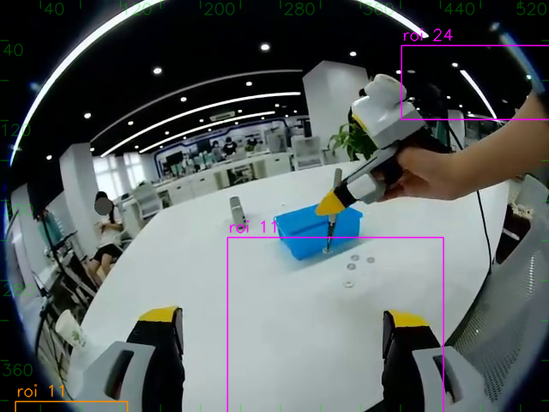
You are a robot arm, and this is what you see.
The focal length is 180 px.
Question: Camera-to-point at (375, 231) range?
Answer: 38.5 centimeters

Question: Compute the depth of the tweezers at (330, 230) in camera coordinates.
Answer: 25.6 centimeters

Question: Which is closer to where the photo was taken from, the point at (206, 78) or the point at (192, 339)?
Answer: the point at (192, 339)

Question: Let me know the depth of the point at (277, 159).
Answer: 271.9 centimeters

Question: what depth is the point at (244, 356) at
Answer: 17.9 centimeters

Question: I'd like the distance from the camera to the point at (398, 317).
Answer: 7.9 centimeters

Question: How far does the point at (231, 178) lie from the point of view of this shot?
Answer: 491.7 centimeters

